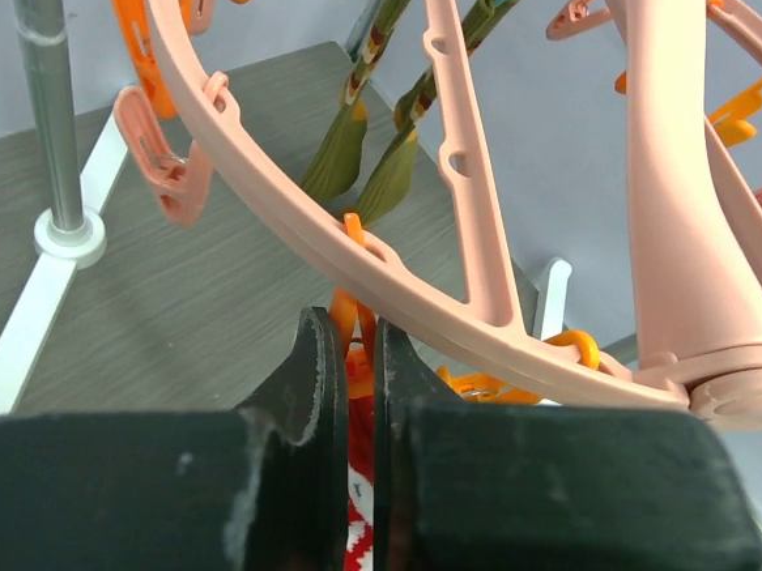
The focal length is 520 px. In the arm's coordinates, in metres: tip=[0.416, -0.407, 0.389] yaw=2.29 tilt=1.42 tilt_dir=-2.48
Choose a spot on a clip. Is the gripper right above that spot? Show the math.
Clip: pixel (350, 299)
Spot straight below the gripper: (206, 480)
Offset right in the picture ≈ -0.011 m, ignoring height (the point only appears right of the landing spot because of the viewpoint)
Offset up in the picture ≈ -0.005 m, ignoring height (the point only appears above the landing spot because of the viewpoint)
Picture right, in the arm's axes = (cos(yaw), sin(yaw)) = (cos(2.29), sin(2.29)) = (-0.659, 0.752)
Picture up, in the arm's axes = (-sin(yaw), cos(yaw)) = (-0.752, -0.659)
Move = offset right × picture right + offset up × picture up = -0.011 × (-0.659, 0.752) + (-0.005) × (-0.752, -0.659) = (0.011, -0.005) m
New position = tip + move = (0.416, -0.407) + (0.011, -0.005) = (0.427, -0.412) m
Length of the move = √(0.011² + (-0.005)²) = 0.012 m
Lined up (within 0.02 m)? 0.012 < 0.02, so yes
